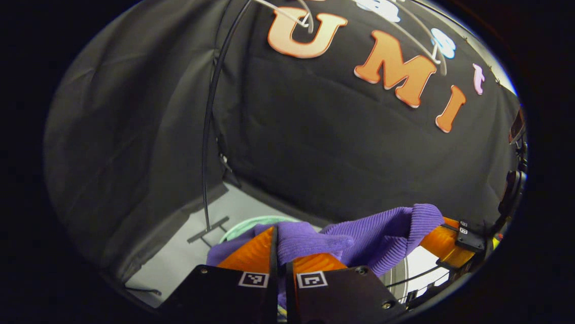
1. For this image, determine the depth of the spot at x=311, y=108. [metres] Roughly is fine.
It's 0.68 metres away.
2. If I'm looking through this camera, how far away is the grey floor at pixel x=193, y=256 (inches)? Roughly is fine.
Roughly 22 inches.
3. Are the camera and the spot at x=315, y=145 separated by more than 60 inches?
No.
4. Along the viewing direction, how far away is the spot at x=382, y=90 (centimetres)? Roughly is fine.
54 centimetres.
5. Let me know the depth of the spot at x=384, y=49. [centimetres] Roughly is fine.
The camera is 43 centimetres from the spot at x=384, y=49.
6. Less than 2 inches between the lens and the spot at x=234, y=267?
No.
